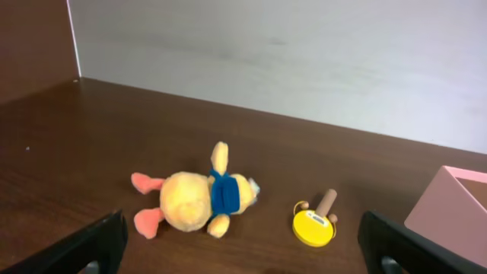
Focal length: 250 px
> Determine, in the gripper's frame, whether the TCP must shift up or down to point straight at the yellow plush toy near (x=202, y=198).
Down.
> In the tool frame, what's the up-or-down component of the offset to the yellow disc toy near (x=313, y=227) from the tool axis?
Down: 6.6 in.
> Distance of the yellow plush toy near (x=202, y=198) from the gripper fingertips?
7.3 in.
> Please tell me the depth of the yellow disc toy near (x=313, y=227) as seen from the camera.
12.3 in.
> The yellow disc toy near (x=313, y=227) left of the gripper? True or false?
False.
